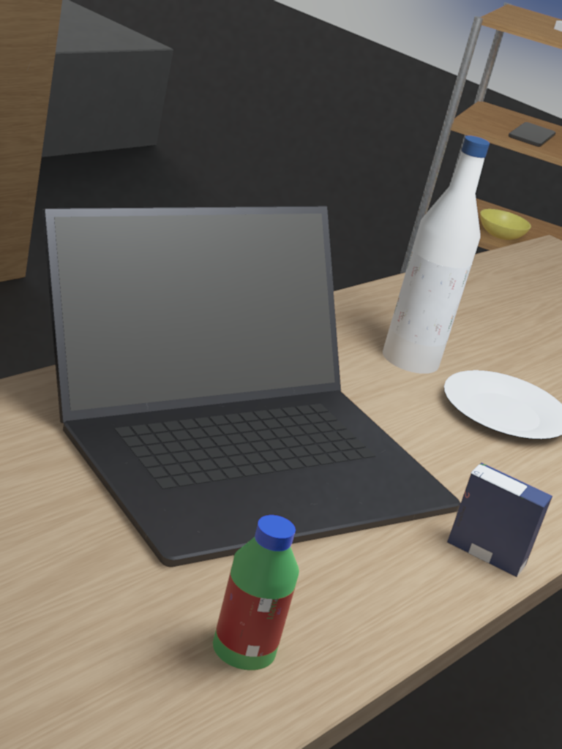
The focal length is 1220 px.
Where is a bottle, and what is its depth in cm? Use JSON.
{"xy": [257, 597], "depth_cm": 96.9}
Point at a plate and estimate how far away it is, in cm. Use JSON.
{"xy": [506, 404], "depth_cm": 153.4}
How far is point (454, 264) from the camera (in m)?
1.50
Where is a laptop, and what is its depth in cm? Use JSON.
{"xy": [217, 378], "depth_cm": 135.7}
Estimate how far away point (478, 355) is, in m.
1.66
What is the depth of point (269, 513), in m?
1.19
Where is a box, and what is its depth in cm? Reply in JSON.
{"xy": [499, 518], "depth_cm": 119.6}
